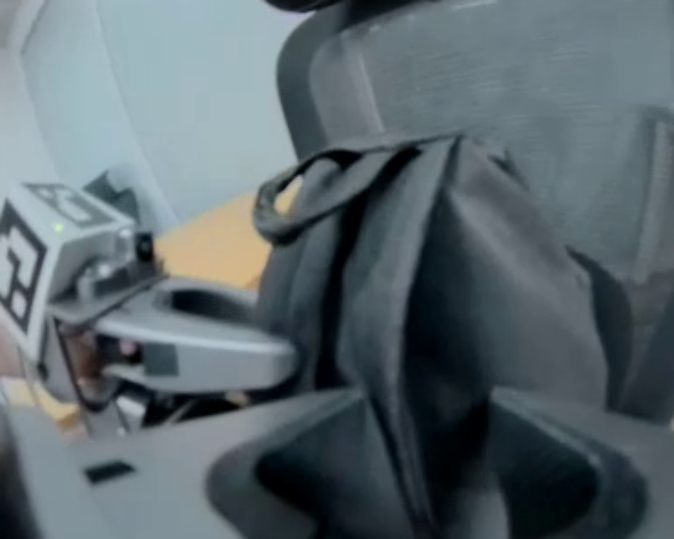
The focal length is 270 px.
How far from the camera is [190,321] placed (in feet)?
0.480

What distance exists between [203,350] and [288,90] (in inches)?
13.90

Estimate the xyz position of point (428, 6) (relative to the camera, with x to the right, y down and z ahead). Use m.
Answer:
(0.068, -0.248, 0.186)

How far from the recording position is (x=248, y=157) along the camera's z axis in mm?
1036

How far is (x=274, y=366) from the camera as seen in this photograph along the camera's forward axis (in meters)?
0.135

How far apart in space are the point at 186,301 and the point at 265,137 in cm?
93.5

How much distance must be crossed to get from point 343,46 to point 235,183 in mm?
942

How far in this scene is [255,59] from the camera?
2.673 feet

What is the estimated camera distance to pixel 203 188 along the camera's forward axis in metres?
1.189

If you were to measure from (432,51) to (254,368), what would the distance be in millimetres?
291

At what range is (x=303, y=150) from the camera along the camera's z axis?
36.7 centimetres

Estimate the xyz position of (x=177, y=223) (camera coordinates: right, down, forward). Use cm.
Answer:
(-80.6, -22.2, 136.3)

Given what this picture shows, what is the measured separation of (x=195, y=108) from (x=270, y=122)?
34.5cm

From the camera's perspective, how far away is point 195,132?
1045 mm

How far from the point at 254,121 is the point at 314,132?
73.4 centimetres

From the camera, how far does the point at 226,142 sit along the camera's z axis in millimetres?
1030

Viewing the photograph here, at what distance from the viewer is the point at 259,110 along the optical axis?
916mm

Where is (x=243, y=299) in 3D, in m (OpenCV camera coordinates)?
(-0.067, 0.021, 0.202)
